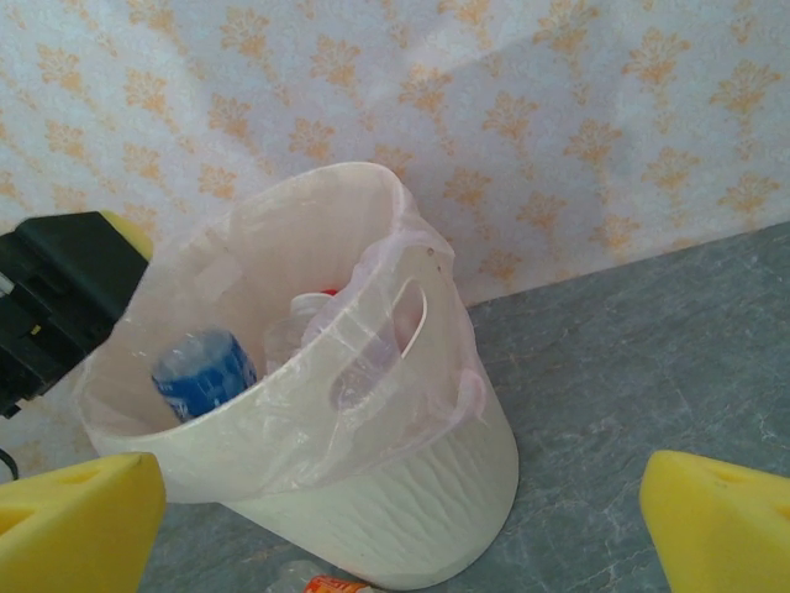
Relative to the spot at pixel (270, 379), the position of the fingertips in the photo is lower.
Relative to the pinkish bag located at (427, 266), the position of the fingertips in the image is lower.
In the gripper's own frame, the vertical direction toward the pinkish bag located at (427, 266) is down.
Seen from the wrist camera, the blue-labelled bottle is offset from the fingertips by 133 mm to the left.
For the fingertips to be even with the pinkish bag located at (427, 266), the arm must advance 190 mm.
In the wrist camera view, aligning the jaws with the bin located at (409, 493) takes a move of 6 mm to the right and 183 mm down.
